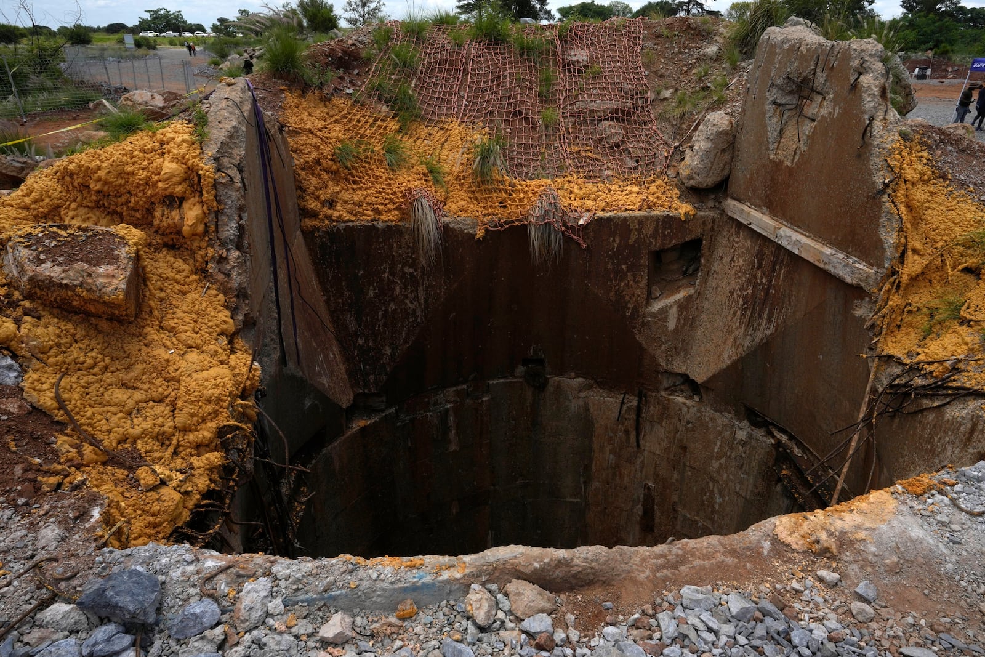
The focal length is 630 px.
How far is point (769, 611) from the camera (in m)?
2.38
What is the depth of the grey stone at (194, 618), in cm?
223.6
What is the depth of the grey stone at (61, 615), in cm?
216.4
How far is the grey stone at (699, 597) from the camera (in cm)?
243.0
